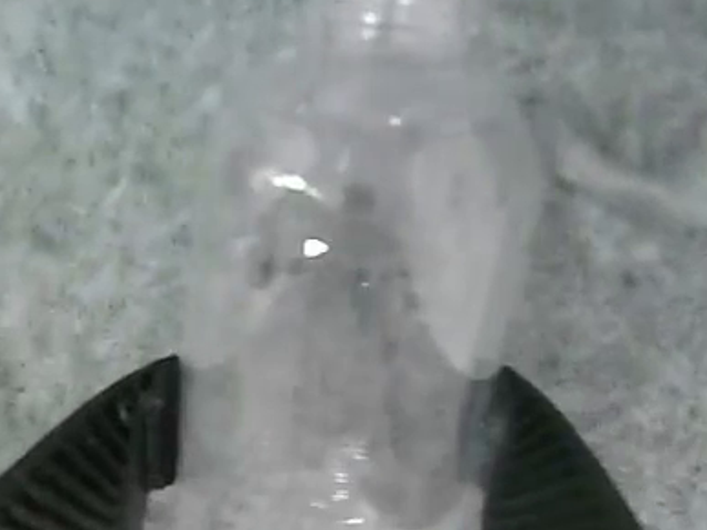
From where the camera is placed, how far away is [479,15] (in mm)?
117

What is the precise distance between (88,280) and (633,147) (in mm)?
86

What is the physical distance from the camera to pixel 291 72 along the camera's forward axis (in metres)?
0.117

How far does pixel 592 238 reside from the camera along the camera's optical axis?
0.429ft

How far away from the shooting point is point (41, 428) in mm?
141

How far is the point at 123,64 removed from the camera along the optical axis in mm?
117

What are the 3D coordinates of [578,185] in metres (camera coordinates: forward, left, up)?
(0.127, -0.034, 0.012)

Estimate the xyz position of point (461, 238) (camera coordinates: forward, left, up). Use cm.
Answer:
(12.1, -1.6, 0.4)

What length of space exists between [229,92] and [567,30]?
1.91 inches

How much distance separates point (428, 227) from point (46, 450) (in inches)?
2.37

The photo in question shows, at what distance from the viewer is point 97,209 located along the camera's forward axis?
0.126 metres

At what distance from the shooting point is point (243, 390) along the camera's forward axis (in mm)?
131

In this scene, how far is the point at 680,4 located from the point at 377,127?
4.5 centimetres

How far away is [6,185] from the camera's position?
12.4 centimetres

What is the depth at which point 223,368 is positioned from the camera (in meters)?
0.130

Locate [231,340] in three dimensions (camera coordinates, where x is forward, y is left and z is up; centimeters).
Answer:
(12.8, 1.9, -1.2)

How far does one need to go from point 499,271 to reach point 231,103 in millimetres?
48
